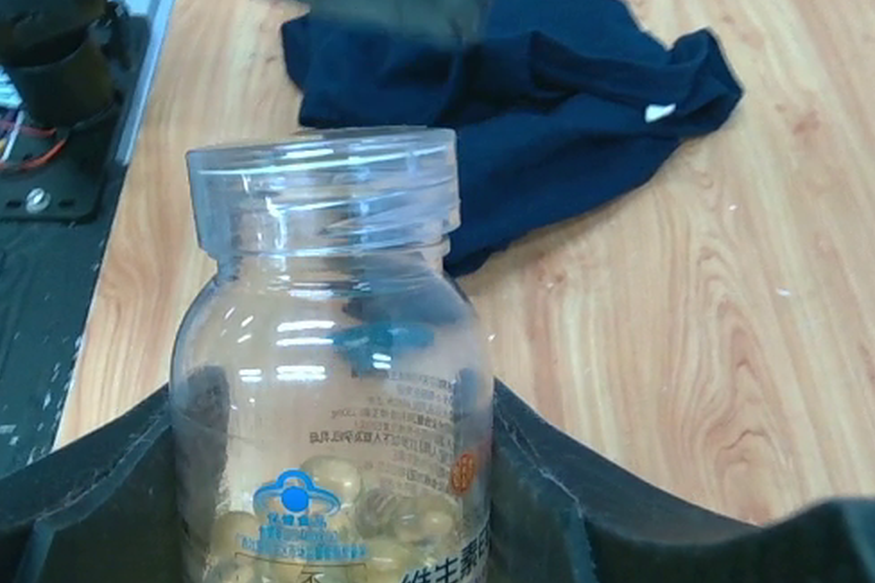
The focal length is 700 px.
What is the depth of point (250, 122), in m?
0.49
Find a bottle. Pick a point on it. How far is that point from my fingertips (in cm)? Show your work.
Where the fingertips would meet: at (340, 383), depth ≈ 14.9 cm
Bottle: at (330, 384), depth ≈ 9.1 cm
Forward = object depth - fingertip depth = 9.1 - 14.9 = -5.8 cm
Right of the fingertips ≈ 0.1 cm
Down from the fingertips ≈ -0.7 cm
Straight-line distance = √(forward² + right² + down²) = √((-5.8)² + 0.1² + (-0.7)²) = 5.8 cm
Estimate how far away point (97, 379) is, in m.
0.39
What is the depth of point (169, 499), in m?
0.11
